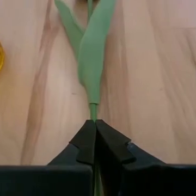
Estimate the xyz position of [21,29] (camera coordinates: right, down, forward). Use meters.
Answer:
(-0.067, -0.060, 0.147)

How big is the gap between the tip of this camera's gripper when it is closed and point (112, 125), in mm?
13

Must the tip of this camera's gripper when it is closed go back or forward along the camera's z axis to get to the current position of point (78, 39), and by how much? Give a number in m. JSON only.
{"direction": "forward", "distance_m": 0.029}

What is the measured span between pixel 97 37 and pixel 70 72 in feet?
0.11

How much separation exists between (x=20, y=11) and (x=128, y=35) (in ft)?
0.34

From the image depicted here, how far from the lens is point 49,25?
15.1 centimetres

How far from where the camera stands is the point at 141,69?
0.13m

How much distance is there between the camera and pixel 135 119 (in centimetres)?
11.6

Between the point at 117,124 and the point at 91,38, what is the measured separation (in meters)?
0.07

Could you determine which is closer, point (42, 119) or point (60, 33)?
point (42, 119)

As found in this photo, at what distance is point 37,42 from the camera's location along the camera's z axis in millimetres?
141

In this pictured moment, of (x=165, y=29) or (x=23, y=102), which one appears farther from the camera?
(x=165, y=29)

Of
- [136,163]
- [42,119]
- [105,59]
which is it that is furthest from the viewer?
[105,59]

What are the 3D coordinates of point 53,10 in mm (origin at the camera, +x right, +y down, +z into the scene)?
(-42, -82, 160)

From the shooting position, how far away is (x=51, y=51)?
0.14 metres

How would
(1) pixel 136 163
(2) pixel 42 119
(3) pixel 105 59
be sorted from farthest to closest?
1. (3) pixel 105 59
2. (2) pixel 42 119
3. (1) pixel 136 163

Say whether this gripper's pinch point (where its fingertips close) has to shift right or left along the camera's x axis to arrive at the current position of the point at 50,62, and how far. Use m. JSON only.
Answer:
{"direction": "left", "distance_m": 0.033}

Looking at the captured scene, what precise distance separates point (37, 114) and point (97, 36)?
74mm

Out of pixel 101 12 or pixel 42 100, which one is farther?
pixel 101 12

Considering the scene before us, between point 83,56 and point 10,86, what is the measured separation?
5.7 centimetres

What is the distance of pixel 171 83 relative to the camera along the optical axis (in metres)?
0.13

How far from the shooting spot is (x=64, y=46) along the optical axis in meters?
0.14

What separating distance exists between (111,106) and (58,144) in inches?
1.65

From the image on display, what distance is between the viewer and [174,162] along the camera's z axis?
0.10 meters

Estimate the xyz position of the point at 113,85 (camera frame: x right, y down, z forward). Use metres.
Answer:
(0.010, -0.009, 0.125)

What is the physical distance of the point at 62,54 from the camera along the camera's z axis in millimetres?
136

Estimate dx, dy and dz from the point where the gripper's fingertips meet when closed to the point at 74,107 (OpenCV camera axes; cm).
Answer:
(-1.2, -1.4, 0.6)
